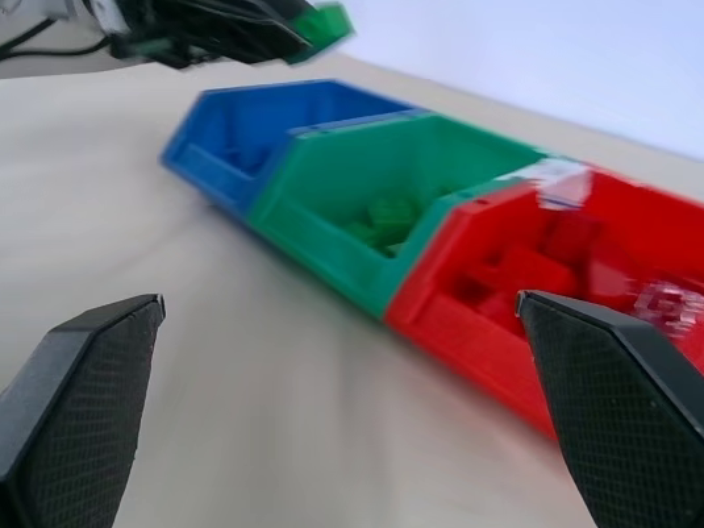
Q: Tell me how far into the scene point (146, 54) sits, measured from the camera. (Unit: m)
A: About 0.294 metres.
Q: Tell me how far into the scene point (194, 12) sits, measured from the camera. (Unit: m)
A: About 0.268 metres.
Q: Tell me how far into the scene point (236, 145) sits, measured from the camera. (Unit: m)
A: About 0.413 metres.
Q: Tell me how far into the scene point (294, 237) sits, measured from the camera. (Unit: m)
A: About 0.303 metres.
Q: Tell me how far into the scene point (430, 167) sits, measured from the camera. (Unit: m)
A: About 0.404 metres.
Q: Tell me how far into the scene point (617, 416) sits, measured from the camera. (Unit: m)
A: About 0.073 metres.
